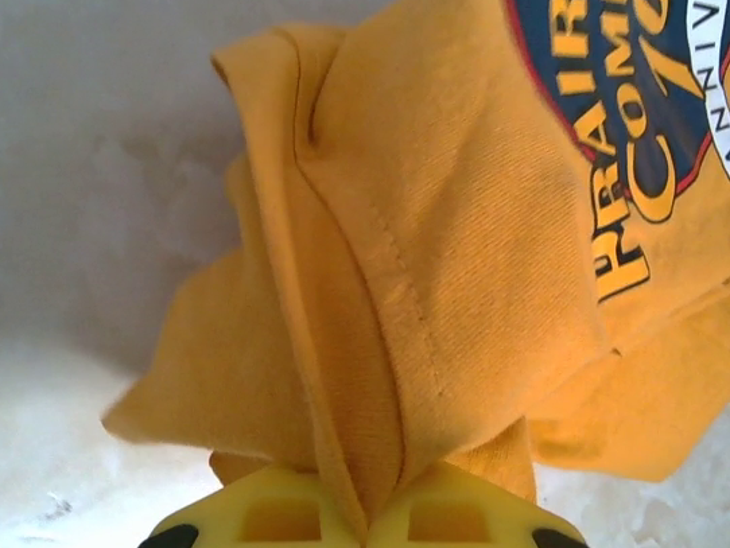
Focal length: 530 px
- camera-to-pixel (694, 197) distance (mm): 184
- camera-to-pixel (191, 477) distance (mm): 159
- camera-to-pixel (86, 401) distance (mm): 143
